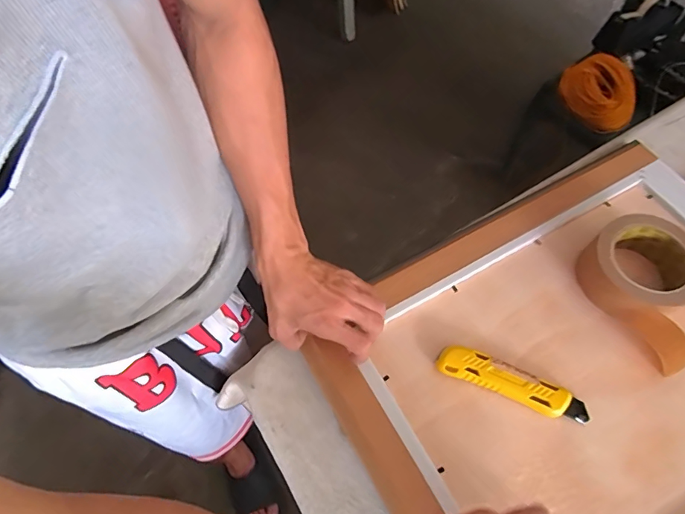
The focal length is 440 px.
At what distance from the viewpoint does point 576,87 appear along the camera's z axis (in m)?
1.12

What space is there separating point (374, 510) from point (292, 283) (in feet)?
0.75

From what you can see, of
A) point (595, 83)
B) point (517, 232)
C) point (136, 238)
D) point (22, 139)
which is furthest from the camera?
point (595, 83)

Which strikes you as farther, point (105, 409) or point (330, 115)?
point (330, 115)

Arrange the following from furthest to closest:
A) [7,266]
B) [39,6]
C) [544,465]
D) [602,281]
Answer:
[602,281] → [544,465] → [7,266] → [39,6]

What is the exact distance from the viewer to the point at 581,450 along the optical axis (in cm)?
42.0

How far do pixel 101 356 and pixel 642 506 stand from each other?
50.1cm

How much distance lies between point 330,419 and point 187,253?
0.24 metres

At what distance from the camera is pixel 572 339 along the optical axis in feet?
1.55

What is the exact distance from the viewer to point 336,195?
5.022 ft

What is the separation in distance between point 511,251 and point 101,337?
0.44 m

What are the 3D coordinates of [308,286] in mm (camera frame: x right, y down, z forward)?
(-32, 28, 423)

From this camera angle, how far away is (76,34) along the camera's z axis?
18.3 cm

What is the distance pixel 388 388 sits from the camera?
0.45 metres

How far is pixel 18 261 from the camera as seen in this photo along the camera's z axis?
0.832 ft

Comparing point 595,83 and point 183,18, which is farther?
point 595,83

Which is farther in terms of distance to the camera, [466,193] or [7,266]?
[466,193]

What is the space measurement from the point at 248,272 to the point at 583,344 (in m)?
0.37

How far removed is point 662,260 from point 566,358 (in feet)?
0.55

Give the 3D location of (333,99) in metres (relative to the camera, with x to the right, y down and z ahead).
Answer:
(-0.037, -0.681, 1.908)

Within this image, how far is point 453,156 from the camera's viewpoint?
164.9 cm

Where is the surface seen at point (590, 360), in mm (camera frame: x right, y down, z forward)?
(258, 108, 460)

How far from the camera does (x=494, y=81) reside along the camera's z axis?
193.0cm
